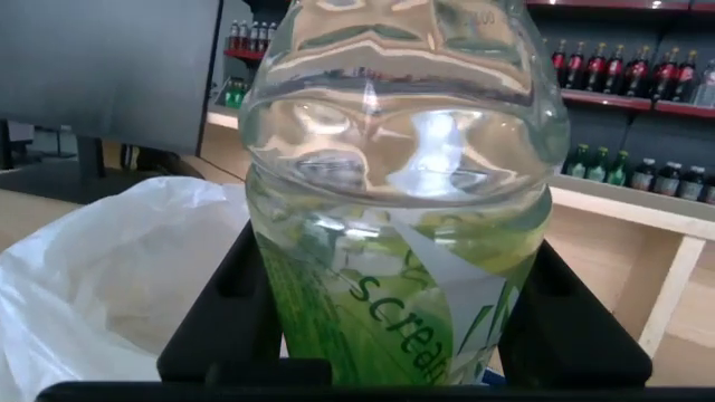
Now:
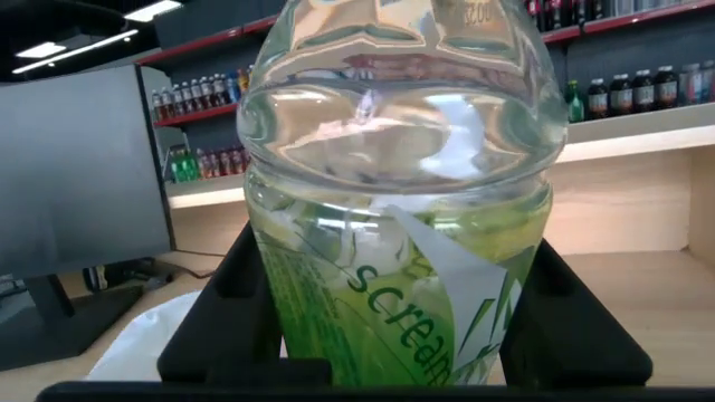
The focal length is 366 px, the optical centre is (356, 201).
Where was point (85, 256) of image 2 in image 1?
[128, 134]
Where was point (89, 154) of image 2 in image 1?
[160, 55]
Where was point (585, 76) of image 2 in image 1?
[641, 153]
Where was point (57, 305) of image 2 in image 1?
[94, 165]
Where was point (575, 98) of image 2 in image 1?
[620, 169]
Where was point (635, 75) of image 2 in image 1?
[688, 169]
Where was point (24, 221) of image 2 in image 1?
[93, 90]
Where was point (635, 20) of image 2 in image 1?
[706, 115]
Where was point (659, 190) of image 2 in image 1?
[610, 259]
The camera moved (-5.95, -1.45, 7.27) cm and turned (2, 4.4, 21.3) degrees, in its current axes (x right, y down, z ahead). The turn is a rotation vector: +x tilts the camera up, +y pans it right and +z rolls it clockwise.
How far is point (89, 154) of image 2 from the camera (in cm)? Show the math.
Match in image 1: (160, 55)
Lens distortion: small
Without the rotation = (160, 55) rotated by (-2, -4.4, -21.3) degrees = (85, 152)
Parallax in x = 85 - 89 = -4 px, too small to triangulate
Estimated depth ~ 51.4 cm
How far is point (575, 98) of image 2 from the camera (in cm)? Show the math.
Match in image 1: (620, 169)
Lens distortion: small
Without the rotation = (620, 169) rotated by (-2, -4.4, -21.3) degrees = (553, 99)
Parallax in x = 553 - 575 = -22 px
Pixels from centre = 553 - 356 = 197 px
Depth = (focal length * move right - pixels from centre * move ahead) / parallax = (366 * (-5.95) - 197 * 7.27) / (-22) = (-2177.7 - 1432.19) / (-22) = -3609.89 / (-22) = 164.1 cm
